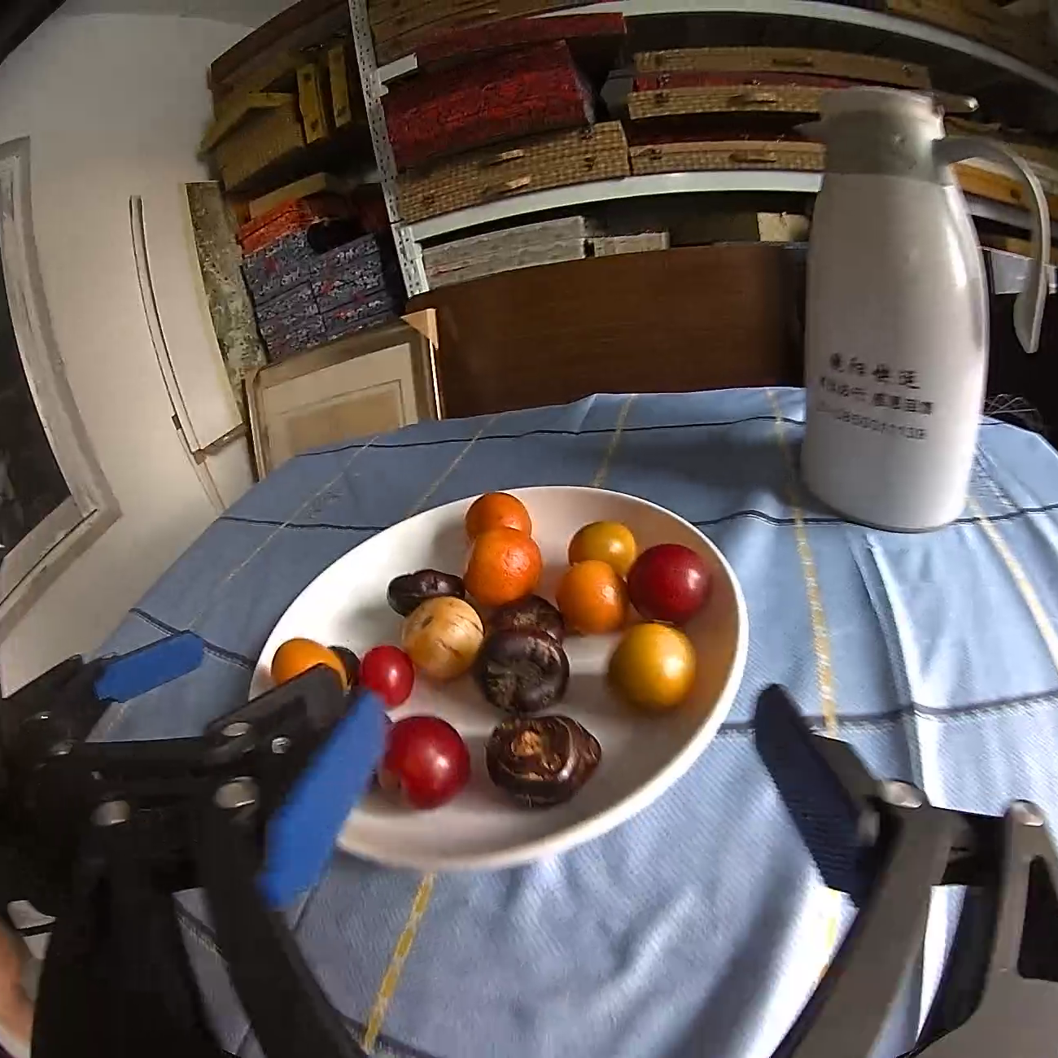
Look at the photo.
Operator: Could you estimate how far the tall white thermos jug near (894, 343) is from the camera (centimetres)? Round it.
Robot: About 23 cm.
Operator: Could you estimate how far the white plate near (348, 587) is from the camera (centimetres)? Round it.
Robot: About 31 cm.
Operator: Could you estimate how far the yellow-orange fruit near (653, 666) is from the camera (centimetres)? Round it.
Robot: About 20 cm.
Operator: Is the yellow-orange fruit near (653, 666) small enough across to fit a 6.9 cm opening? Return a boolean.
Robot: True
